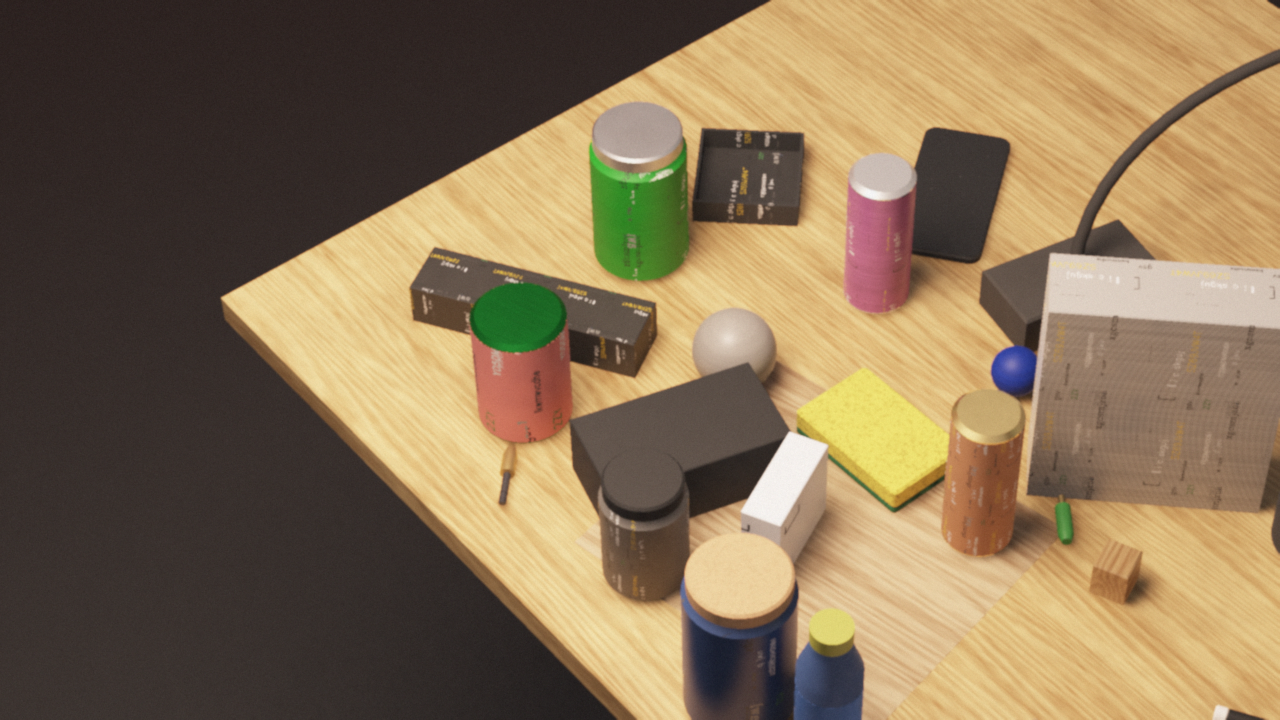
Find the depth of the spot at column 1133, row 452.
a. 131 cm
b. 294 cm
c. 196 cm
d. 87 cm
c

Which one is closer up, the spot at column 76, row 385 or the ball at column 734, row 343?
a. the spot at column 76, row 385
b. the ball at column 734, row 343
b

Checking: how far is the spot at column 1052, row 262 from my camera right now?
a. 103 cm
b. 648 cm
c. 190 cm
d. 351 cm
c

